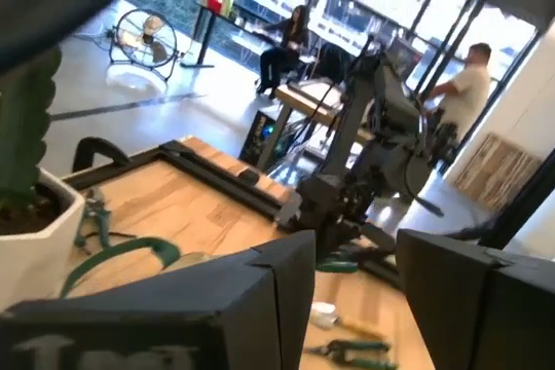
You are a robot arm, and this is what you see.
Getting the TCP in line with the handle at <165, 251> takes 18.2 centimetres to the left and 12.7 centimetres down.
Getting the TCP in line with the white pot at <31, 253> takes 29.3 centimetres to the left and 11.0 centimetres down.
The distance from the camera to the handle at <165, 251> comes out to 35.1 centimetres.
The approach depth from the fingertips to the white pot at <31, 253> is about 17.6 centimetres.
